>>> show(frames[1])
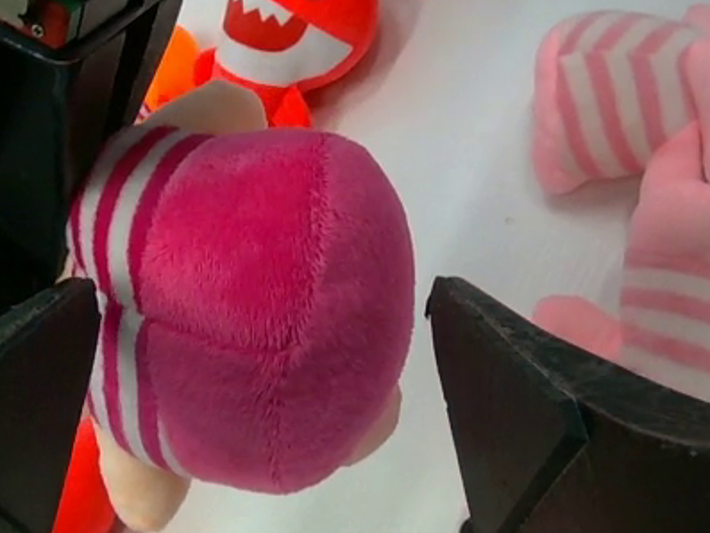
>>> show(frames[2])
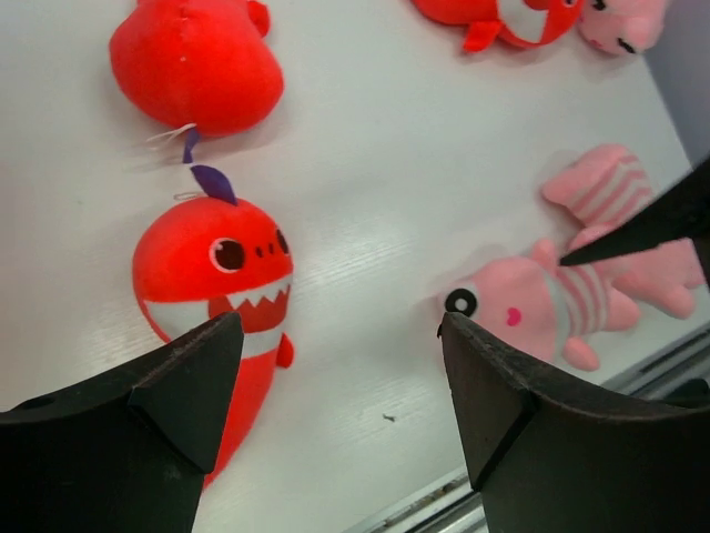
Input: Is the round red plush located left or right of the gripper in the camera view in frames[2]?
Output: left
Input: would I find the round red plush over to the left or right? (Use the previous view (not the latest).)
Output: left
